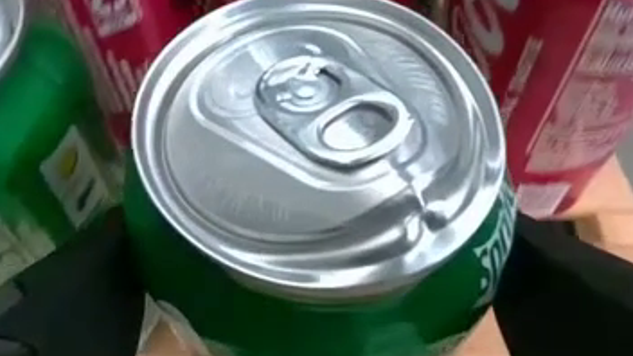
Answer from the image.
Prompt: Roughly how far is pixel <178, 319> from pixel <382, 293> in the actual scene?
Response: 3.1 cm

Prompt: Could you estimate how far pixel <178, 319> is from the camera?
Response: 8.7 cm

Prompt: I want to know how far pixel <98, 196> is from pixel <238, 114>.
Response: 6.6 cm

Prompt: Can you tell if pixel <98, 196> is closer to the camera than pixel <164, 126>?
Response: no

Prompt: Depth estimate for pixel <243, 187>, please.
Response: 7.8 cm

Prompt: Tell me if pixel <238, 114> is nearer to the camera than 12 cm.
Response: yes

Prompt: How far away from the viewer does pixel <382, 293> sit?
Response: 7.6 cm

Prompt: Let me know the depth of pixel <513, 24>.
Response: 14.5 cm

